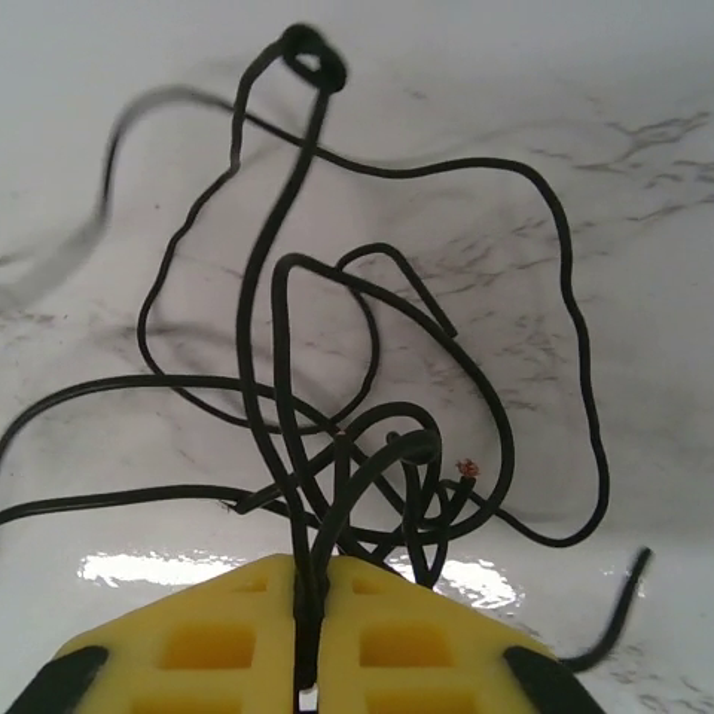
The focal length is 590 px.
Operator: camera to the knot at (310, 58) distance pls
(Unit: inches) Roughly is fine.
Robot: 5 inches
